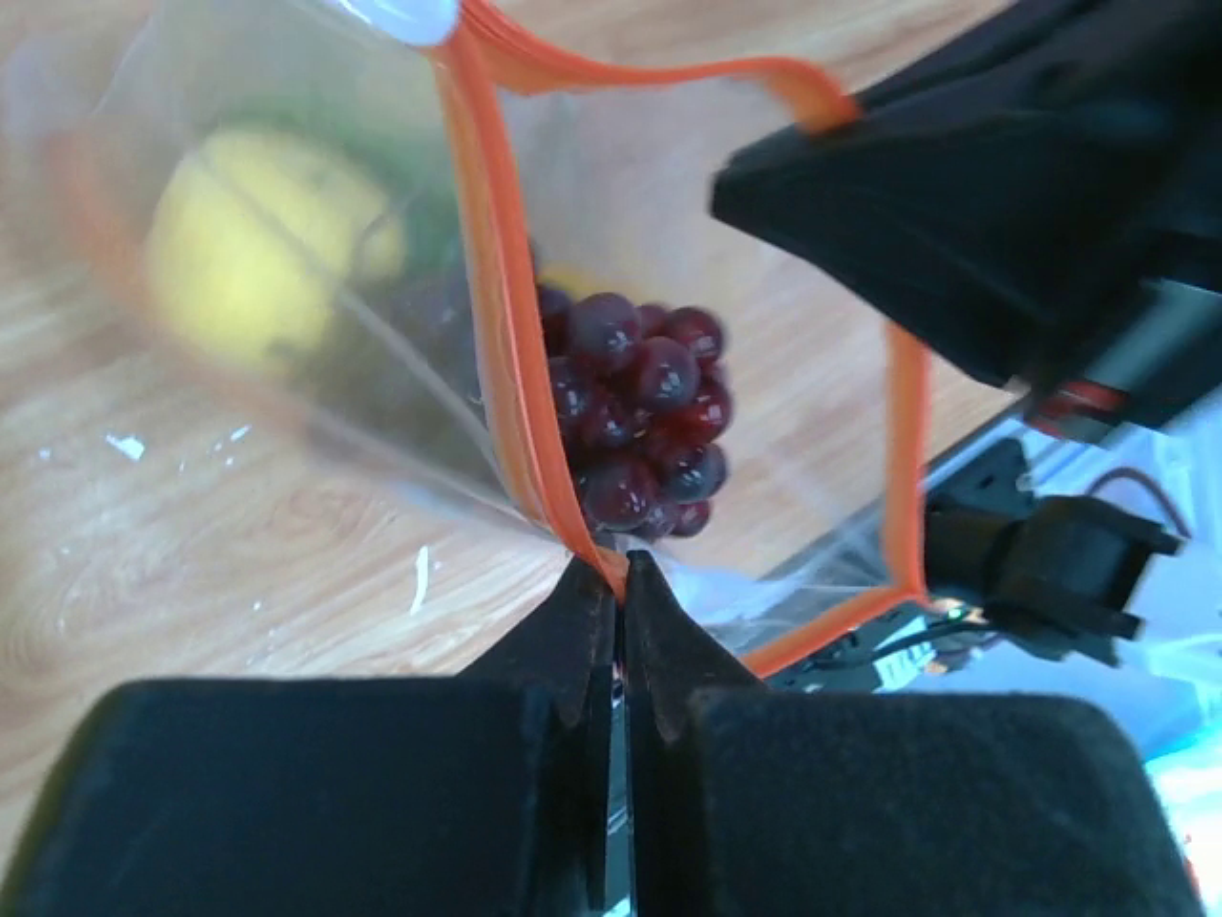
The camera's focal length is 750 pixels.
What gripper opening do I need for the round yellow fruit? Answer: Around 10.4 cm, I'd say.
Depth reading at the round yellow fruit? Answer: Approximately 31.5 cm.
